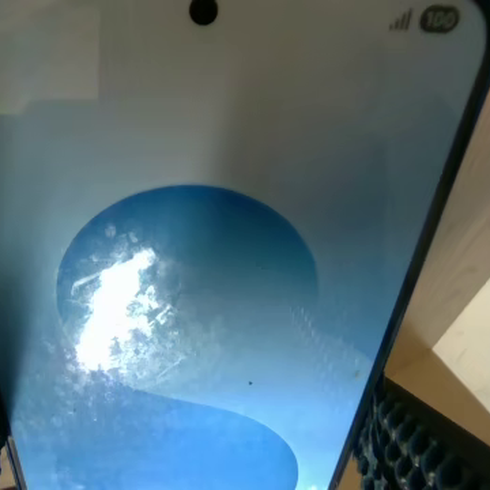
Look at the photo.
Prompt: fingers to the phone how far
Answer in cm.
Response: About 5.6 centimetres.

